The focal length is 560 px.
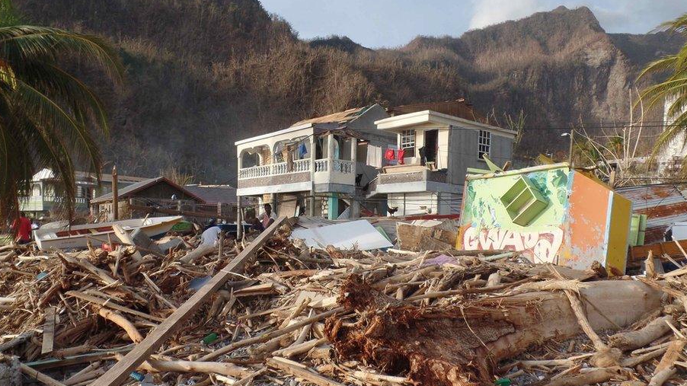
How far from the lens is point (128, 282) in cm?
614

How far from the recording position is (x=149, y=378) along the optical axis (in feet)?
14.4

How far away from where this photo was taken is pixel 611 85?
76.1 meters

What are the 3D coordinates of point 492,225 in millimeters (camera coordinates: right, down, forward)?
(2686, 590, 10077)

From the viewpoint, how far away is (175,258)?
6967 mm

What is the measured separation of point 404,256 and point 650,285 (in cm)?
267

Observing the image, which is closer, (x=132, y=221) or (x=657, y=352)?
(x=657, y=352)

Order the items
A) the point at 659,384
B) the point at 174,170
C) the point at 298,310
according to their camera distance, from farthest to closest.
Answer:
1. the point at 174,170
2. the point at 298,310
3. the point at 659,384

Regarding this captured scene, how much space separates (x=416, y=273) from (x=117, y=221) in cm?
1093

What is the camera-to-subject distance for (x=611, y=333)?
4796 mm

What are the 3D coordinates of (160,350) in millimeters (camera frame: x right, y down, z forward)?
(-1605, 1382, 4928)

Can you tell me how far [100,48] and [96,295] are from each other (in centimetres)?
776

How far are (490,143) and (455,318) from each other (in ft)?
76.9

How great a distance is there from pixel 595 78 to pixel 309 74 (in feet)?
149

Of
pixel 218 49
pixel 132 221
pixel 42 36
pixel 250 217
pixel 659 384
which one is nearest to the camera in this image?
pixel 659 384

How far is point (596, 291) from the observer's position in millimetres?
4925

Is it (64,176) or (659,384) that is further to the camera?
(64,176)

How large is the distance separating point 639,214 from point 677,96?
10458 mm

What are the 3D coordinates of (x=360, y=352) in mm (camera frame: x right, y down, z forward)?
(123, 1142, 4001)

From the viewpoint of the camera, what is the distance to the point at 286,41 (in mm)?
60195

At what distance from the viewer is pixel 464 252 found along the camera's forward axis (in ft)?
22.6

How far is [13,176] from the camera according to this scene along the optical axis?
1121 cm

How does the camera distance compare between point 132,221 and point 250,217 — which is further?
point 250,217
